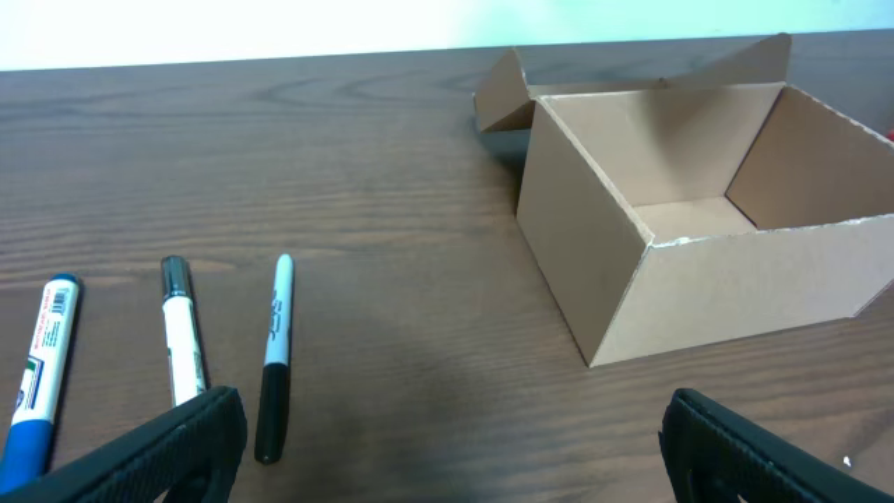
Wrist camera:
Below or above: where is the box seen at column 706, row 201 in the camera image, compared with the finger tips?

In the camera image, the box seen at column 706, row 201 is above the finger tips.

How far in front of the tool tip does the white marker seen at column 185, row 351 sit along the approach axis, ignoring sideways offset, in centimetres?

About 12.2cm, forward only.

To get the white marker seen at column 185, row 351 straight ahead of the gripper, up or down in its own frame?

It's down in the gripper's frame.

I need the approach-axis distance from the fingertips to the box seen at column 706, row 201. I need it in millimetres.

It's 291mm.

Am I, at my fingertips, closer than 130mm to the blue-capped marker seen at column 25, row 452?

no

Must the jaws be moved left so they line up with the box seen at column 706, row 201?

no

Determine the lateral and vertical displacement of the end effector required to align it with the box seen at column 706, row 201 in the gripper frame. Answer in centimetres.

Move 21.6cm to the right and 5.7cm down.

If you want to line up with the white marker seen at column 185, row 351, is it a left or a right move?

Left.

